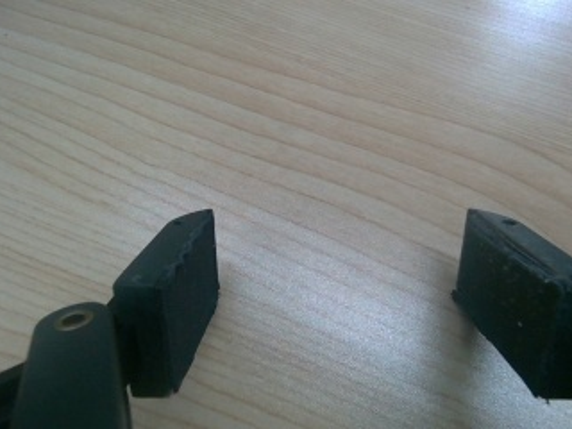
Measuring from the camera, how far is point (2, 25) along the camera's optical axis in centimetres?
17.0

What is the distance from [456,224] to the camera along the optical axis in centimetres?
11.4

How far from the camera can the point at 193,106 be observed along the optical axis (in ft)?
0.47

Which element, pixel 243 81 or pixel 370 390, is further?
pixel 243 81

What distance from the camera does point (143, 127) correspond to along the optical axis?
0.14m

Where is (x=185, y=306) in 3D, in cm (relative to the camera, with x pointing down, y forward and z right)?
(1.7, 7.4, -1.9)

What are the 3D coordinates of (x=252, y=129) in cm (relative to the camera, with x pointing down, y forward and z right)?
(-2.9, 13.5, -1.1)

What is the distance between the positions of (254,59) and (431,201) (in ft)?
0.29

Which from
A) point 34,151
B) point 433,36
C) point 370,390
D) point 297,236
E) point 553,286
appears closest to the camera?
point 553,286

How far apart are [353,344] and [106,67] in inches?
5.41

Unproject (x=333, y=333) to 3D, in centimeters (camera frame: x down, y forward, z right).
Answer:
(3.1, 10.0, 1.2)

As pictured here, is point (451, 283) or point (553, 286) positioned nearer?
point (553, 286)

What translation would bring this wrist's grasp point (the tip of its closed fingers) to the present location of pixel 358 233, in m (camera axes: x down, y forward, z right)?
(-0.001, 0.002, 0.007)

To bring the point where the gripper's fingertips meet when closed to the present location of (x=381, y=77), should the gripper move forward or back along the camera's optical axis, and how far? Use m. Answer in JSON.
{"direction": "forward", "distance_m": 0.033}

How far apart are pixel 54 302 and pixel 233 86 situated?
92 millimetres

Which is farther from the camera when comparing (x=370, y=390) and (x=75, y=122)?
(x=75, y=122)

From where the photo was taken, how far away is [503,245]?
7.2 cm

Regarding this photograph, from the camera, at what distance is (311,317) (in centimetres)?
10.3

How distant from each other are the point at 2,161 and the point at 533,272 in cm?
15.5

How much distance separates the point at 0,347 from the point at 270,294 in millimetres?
71

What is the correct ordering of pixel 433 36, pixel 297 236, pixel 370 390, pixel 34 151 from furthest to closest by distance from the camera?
pixel 433 36
pixel 34 151
pixel 297 236
pixel 370 390

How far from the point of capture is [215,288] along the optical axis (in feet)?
0.33

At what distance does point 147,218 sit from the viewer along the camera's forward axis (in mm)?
120

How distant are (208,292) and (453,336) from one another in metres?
0.06

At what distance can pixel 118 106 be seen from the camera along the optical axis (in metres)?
0.14

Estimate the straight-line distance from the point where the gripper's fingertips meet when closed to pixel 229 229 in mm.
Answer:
31

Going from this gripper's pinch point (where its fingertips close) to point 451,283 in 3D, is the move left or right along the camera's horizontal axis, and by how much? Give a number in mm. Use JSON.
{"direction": "right", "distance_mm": 31}
